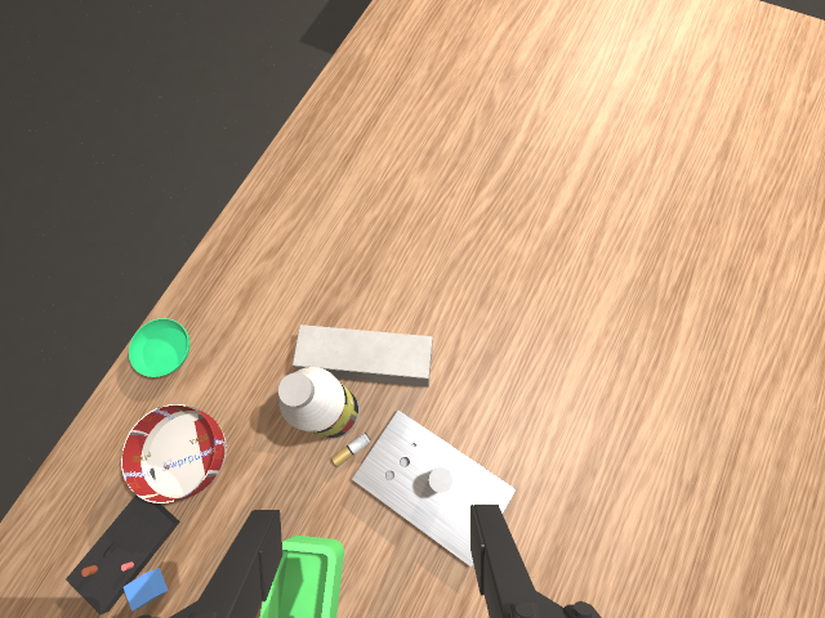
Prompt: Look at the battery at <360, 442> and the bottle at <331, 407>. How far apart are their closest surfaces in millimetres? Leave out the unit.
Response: 12

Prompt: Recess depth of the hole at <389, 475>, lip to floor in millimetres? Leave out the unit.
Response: 7

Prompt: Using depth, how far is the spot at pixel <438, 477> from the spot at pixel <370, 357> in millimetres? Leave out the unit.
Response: 155

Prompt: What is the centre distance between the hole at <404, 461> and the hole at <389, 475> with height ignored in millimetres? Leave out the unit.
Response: 23

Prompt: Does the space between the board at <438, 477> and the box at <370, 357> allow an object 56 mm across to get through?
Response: No.

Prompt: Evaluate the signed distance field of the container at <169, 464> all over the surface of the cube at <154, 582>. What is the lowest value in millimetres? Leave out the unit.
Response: 75

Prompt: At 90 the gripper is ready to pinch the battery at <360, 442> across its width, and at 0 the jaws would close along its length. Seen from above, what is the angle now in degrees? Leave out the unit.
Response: 35

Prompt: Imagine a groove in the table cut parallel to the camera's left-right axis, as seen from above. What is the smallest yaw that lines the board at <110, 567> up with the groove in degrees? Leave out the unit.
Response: 54

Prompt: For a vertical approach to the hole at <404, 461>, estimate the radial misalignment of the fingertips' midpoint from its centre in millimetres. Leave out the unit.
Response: 31

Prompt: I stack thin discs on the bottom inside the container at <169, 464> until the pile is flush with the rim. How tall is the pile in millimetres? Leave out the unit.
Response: 44

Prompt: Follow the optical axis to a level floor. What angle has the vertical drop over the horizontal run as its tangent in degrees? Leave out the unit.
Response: 72

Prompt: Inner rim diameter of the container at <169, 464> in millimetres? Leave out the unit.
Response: 107

